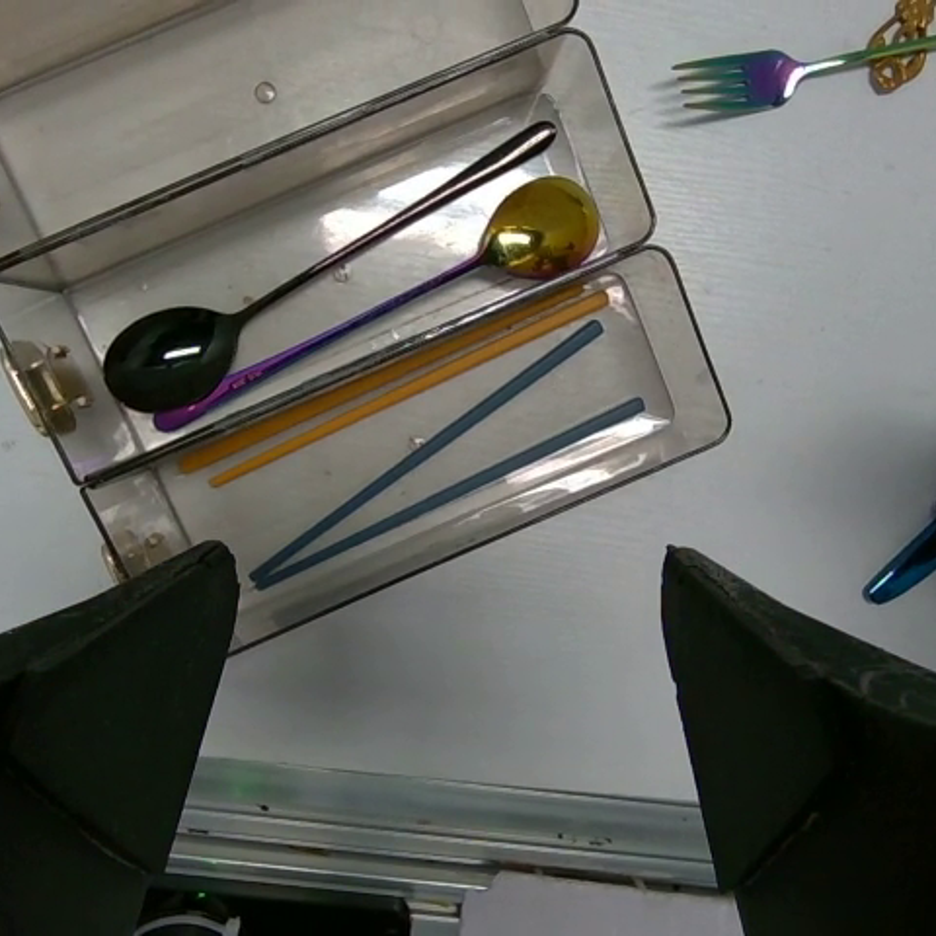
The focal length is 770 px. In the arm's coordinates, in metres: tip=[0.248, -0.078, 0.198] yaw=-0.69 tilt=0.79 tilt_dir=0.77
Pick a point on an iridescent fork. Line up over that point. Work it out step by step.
Iridescent fork: pixel (745, 82)
Spot straight below the gripper: (418, 469)
Gap right in the image ≈ 0.142 m
Gap up in the image ≈ 0.166 m
Image right, in the arm's axes = (cos(yaw), sin(yaw)) = (cos(-0.69), sin(-0.69)) = (0.771, -0.637)
Image up, in the arm's axes = (-sin(yaw), cos(yaw)) = (0.637, 0.771)
Move = gap right × image right + gap up × image up = 0.142 × (0.771, -0.637) + 0.166 × (0.637, 0.771) = (0.215, 0.038) m
Goal = tip + move = (0.248, -0.078) + (0.215, 0.038) = (0.463, -0.040) m
Distance to move = √(0.215² + 0.038²) = 0.218 m
Lined up before the move (within 0.02 m)? 0.218 ≥ 0.02, so no
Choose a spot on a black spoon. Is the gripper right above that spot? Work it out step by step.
Black spoon: pixel (172, 355)
Spot straight below the gripper: (418, 469)
Gap right in the image ≈ -0.096 m
Gap up in the image ≈ 0.049 m
Image right, in the arm's axes = (cos(yaw), sin(yaw)) = (cos(-0.69), sin(-0.69)) = (0.771, -0.637)
Image up, in the arm's axes = (-sin(yaw), cos(yaw)) = (0.637, 0.771)
Move = gap right × image right + gap up × image up = -0.096 × (0.771, -0.637) + 0.049 × (0.637, 0.771) = (-0.043, 0.099) m
Goal = tip + move = (0.248, -0.078) + (-0.043, 0.099) = (0.205, 0.021) m
Distance to move = √((-0.043)² + 0.099²) = 0.108 m
Lined up (within 0.02 m)? 0.108 ≥ 0.02, so no
